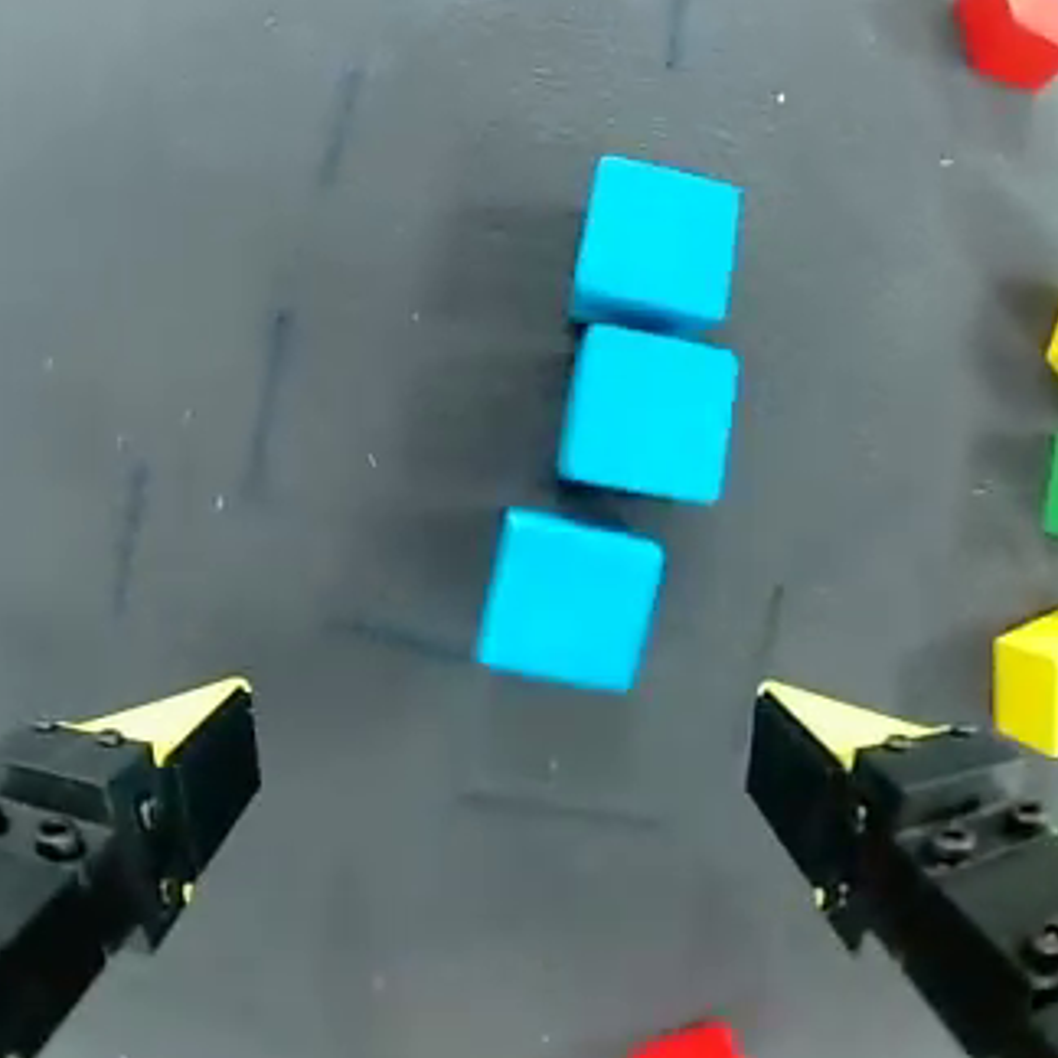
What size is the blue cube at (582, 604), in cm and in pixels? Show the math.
Real span ≈ 3.1 cm
Edge pixels: (492, 586), (649, 619)
Apparent span = √((649 − 492)² + (619 − 586)²) = 160 px
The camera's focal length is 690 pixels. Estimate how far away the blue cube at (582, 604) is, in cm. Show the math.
Distance = focal length × real span / apparent span = 690 × 3.1 / 160 = 13.4 cm
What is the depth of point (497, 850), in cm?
15.4
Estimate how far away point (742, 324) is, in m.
0.158
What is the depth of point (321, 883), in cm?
15.4
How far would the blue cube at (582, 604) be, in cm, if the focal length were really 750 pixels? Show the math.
Distance = focal length × real span / apparent span = 750 × 3.1 / 160 = 14.5 cm
